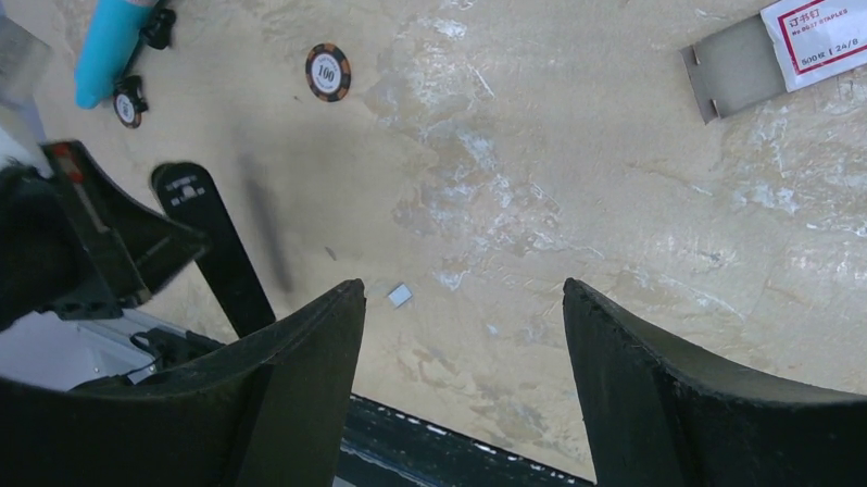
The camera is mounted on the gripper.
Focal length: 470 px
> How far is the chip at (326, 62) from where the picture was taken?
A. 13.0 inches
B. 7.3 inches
A.
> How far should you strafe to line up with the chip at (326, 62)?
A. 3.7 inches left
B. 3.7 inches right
A.
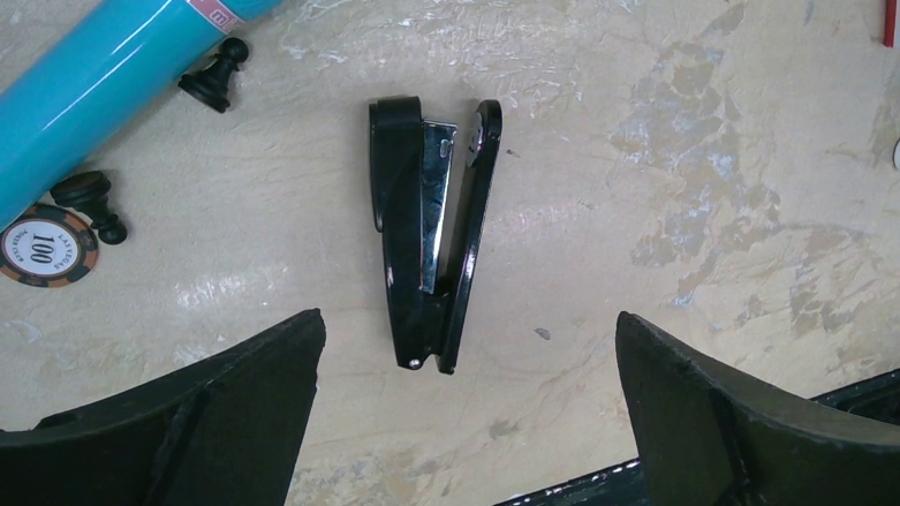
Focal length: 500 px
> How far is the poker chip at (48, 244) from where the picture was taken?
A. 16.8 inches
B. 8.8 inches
B.
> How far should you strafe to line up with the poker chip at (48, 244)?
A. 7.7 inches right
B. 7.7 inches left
B.
